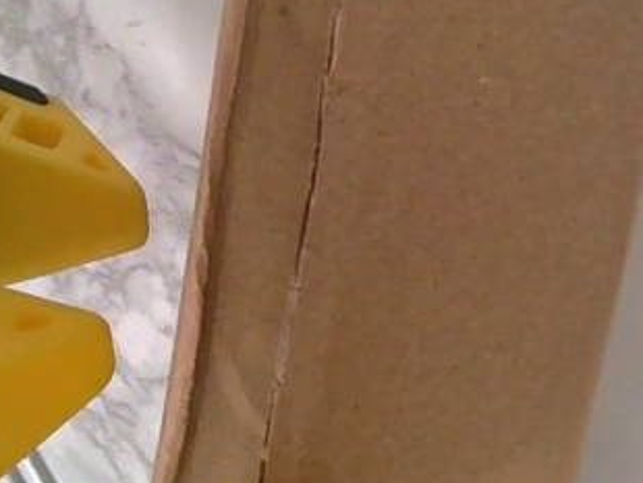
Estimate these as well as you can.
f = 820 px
Tell me the distance from the camera to the thin cardboard wall at pixel (x=488, y=86). Report lengths in mm.

110 millimetres

Check if pixel (x=457, y=123) is closer to camera than pixel (x=177, y=5). Answer yes or no.

yes

Give me the range from the camera to pixel (x=123, y=396). Report lengths in mm.

330 millimetres

